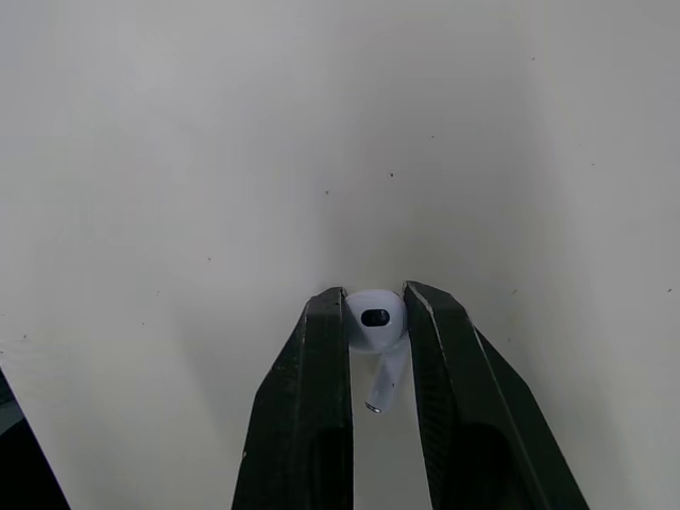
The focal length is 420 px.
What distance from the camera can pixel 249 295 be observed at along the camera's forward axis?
10.7cm

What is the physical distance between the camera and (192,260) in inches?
4.15

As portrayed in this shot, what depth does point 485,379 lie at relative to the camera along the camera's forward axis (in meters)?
0.066

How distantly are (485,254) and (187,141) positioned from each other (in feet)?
0.262

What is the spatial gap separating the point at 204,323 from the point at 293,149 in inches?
1.99

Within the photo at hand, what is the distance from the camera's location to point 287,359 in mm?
72

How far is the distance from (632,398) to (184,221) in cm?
13.4

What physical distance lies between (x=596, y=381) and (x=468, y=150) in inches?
2.98

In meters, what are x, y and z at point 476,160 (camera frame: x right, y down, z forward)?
(0.033, -0.024, 0.103)

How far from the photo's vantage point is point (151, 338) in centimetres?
11.0

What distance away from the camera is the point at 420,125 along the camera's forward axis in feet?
0.329

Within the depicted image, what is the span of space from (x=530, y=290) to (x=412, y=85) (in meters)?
0.062

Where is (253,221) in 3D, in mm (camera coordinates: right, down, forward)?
(-22, -9, 104)

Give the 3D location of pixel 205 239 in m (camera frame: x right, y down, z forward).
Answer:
(-0.034, -0.004, 0.104)

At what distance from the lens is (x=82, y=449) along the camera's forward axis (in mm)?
116

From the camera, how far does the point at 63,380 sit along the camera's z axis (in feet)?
0.368

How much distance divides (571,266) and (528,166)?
3.0cm

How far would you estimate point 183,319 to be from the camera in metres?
0.108
